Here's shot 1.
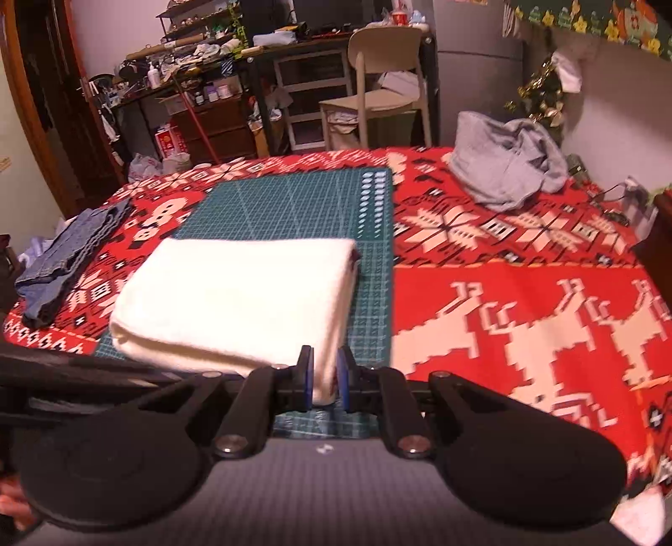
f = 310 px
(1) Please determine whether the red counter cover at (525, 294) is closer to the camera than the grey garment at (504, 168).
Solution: Yes
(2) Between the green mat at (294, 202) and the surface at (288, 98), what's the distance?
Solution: Around 1627 mm
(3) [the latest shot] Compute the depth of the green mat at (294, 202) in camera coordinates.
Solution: Around 413 mm
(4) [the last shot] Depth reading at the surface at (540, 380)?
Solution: Around 175 mm
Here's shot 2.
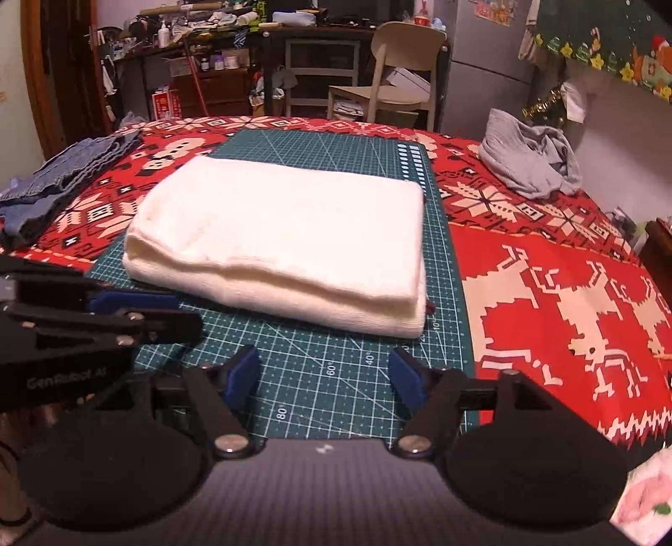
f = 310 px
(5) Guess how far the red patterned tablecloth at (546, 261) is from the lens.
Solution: Around 240 mm
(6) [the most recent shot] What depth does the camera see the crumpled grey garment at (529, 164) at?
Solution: Around 359 mm
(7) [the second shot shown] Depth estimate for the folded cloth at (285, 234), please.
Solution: Around 187 mm
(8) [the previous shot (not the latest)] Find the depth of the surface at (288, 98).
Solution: Around 1691 mm
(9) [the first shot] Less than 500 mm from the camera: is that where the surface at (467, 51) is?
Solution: No
